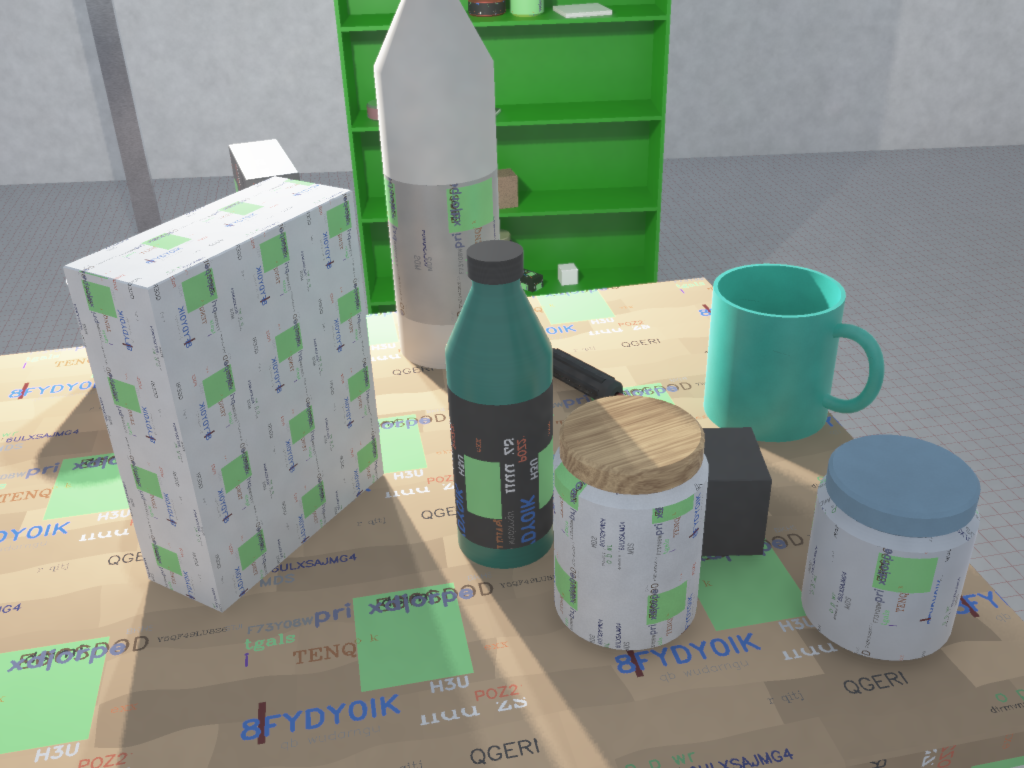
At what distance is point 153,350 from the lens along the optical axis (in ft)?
1.580

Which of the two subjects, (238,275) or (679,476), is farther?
(238,275)

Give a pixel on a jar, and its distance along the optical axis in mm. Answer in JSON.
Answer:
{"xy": [890, 546], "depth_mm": 478}

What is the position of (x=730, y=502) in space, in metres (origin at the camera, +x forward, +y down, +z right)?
(0.574, 0.069, 0.127)

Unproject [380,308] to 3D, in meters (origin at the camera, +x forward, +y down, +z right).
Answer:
(2.654, -0.203, -0.353)

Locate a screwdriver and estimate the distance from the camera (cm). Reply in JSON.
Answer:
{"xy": [584, 376], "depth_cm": 75.3}

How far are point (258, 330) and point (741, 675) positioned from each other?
12.36 inches

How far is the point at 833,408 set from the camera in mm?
694

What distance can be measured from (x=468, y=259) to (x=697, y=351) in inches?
13.89

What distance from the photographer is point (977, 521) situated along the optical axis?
49.3 cm

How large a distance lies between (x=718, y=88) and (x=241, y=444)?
3.830 m

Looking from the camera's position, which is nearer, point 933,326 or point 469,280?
point 469,280

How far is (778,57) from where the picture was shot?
3.978 metres

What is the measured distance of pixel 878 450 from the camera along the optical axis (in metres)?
0.516

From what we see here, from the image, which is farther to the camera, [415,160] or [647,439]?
[415,160]

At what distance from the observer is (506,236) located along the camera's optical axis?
2470mm

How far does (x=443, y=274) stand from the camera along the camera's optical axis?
0.763 m

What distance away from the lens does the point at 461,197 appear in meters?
0.736

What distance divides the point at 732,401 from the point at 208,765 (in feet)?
1.355
